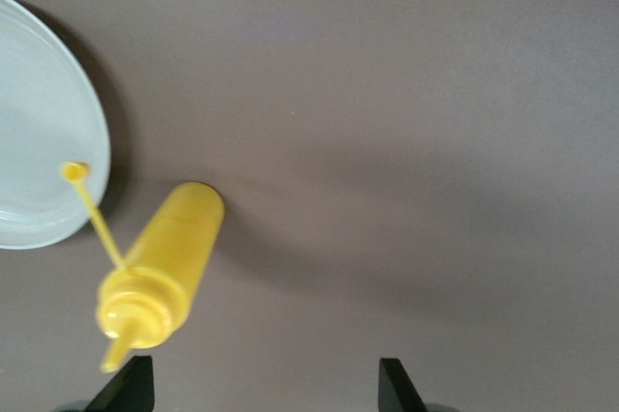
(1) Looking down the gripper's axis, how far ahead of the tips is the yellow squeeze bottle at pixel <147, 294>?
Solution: about 3.7 cm
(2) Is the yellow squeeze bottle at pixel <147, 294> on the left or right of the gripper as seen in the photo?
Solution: left
